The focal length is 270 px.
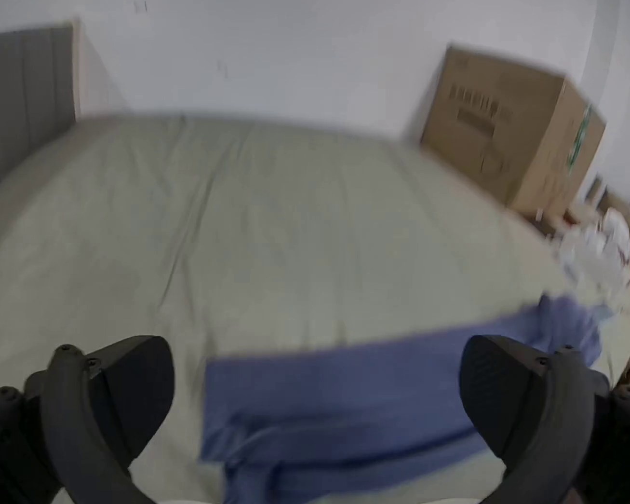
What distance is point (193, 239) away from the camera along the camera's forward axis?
1.296ft

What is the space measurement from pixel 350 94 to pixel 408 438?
43.80 inches

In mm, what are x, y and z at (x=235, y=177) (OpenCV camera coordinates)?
(-172, -158, 560)

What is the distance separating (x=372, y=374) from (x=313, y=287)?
144mm

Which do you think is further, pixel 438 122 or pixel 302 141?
pixel 438 122

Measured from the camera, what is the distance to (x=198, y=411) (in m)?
0.226

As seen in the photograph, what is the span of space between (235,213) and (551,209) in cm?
118.0

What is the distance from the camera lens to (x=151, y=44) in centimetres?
64.9

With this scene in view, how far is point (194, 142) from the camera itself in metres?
0.655

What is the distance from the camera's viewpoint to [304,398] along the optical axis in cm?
25.7

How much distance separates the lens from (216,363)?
0.265 m

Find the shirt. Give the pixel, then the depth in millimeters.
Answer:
(354, 408), 257 millimeters

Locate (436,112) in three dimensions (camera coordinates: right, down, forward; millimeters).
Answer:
(562, -624, 1059)

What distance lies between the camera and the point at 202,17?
0.638m

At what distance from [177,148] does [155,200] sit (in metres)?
0.247

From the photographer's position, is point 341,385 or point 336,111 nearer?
point 341,385

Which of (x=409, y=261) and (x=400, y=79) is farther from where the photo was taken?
(x=400, y=79)

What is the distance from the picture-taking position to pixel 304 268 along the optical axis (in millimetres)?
403
